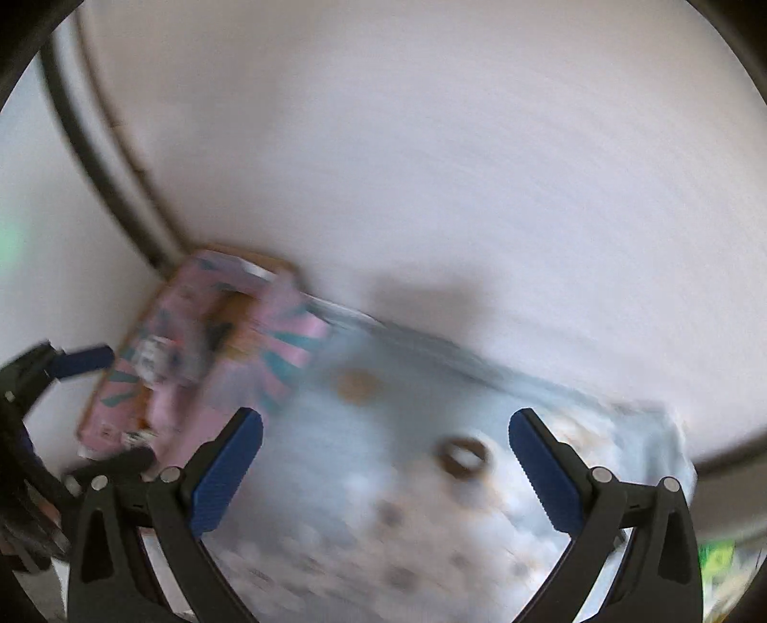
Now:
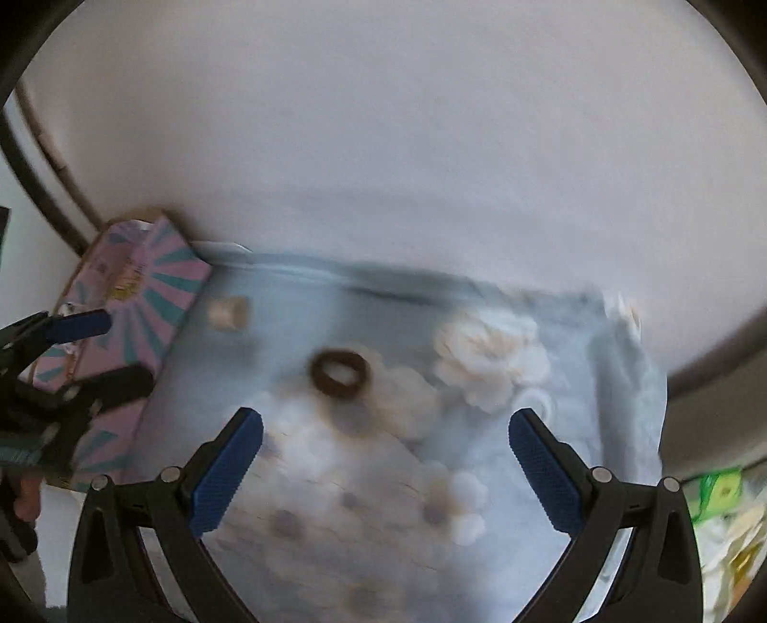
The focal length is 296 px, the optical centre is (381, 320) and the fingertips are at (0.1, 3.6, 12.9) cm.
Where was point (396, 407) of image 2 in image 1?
[507, 489]
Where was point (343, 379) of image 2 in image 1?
[467, 463]
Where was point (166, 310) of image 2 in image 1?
[277, 366]
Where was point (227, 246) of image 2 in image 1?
[351, 312]
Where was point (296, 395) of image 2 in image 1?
[418, 470]
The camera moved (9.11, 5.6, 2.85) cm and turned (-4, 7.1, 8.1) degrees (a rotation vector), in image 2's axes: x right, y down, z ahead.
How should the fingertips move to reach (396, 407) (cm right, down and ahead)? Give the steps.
Same point in image 1: (507, 489)
Lens distortion: too large to triangulate
Depth by eye ≈ 20.9 cm
Right of the camera ≈ 1.1 cm
Down from the camera ≈ 6.3 cm
Offset = (right, down, depth) − fingertips = (1.1, 6.3, 20.9) − (0.1, 3.6, 12.9) = (1.0, 2.7, 8.0) cm
If I closed now, would that point be between the fingertips? no
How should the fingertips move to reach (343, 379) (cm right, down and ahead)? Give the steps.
Same point in image 1: (467, 463)
Lens distortion: too large to triangulate
Depth by eye ≈ 22.2 cm
Right of the camera = (x − centre x) × depth ÷ focal length = (343 − 381) × 22.2 ÷ 296 = -2.9 cm
Down from the camera = (y − centre y) × depth ÷ focal length = (379 − 320) × 22.2 ÷ 296 = 4.4 cm
Offset = (right, down, depth) − fingertips = (-2.9, 4.4, 22.2) − (0.1, 3.6, 12.9) = (-3.0, 0.8, 9.3) cm
If I closed now, would that point be between the fingertips? no
